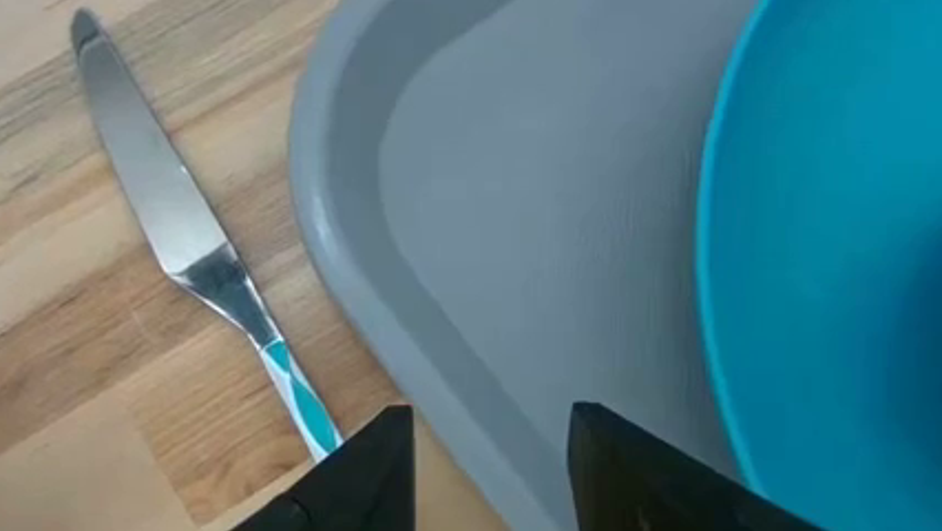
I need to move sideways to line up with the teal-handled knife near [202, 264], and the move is 7 centimeters left.
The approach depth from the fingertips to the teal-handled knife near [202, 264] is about 9 centimeters.
